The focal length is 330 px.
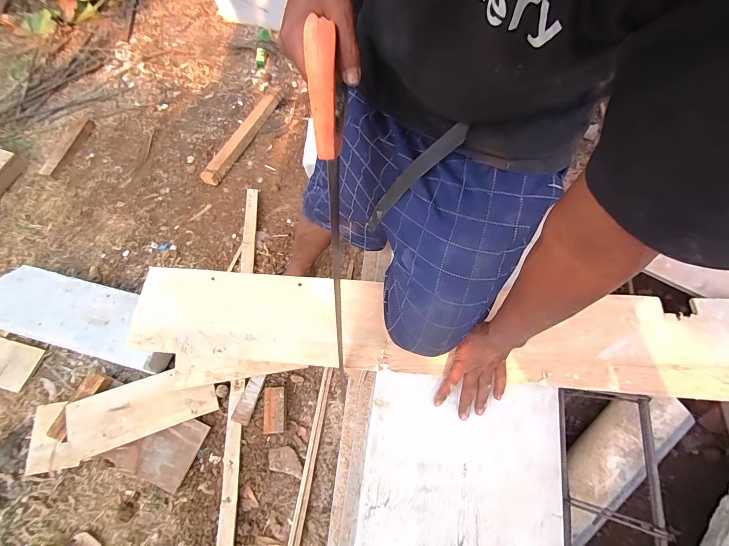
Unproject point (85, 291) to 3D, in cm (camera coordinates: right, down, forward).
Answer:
(-92.4, 6.1, 109.2)

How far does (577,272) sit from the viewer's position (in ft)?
0.975

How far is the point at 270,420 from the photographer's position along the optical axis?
939 mm

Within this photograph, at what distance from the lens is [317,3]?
299 mm

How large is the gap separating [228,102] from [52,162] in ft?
2.640

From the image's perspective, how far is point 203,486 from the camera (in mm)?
946

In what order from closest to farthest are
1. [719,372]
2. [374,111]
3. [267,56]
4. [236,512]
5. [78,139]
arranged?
[374,111] < [719,372] < [236,512] < [78,139] < [267,56]

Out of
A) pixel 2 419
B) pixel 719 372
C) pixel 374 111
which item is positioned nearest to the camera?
pixel 374 111

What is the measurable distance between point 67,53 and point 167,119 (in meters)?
0.834

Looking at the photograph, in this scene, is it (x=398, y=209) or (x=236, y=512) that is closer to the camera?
(x=398, y=209)

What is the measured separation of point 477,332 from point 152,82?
200.9 cm

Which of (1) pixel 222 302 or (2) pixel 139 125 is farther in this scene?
(2) pixel 139 125

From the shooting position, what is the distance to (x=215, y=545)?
89.3 centimetres

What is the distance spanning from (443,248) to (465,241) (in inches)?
1.18

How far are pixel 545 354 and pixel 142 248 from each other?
1377 mm

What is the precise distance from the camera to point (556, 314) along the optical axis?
35.8 centimetres

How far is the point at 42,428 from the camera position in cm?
102.4

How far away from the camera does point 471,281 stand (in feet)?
1.412

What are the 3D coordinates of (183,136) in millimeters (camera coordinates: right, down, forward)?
(-794, -602, 1443)

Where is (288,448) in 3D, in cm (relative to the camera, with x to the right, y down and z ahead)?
(-21.6, 50.0, 93.4)

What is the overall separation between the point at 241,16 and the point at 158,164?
110.1cm

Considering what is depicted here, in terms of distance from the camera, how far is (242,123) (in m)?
1.489

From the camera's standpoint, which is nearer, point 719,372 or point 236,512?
point 719,372
